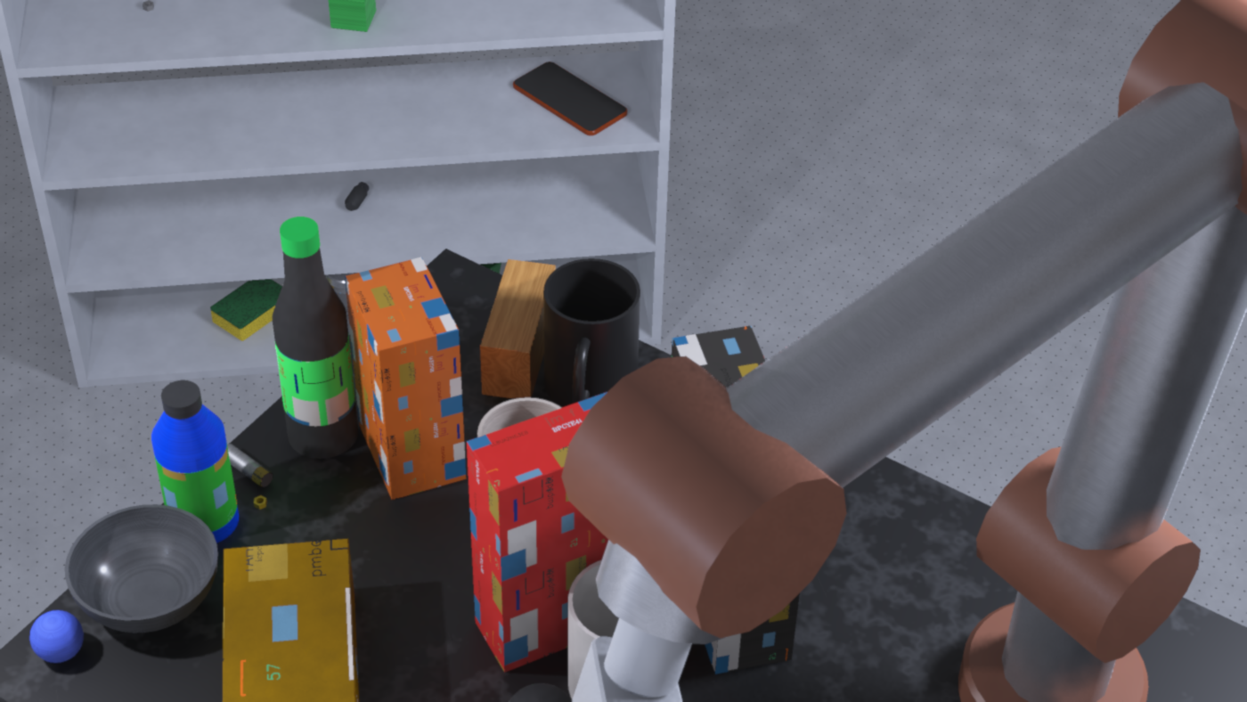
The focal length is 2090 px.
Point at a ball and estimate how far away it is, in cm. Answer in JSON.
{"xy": [56, 636], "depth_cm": 158.4}
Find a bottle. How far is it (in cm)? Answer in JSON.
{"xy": [313, 349], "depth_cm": 167.8}
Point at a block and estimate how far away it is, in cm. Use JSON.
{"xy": [515, 331], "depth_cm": 179.7}
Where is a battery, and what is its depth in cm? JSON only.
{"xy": [249, 467], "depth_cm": 174.0}
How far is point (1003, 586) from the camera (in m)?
1.681
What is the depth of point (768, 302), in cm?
309.1
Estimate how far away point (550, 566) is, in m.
1.549
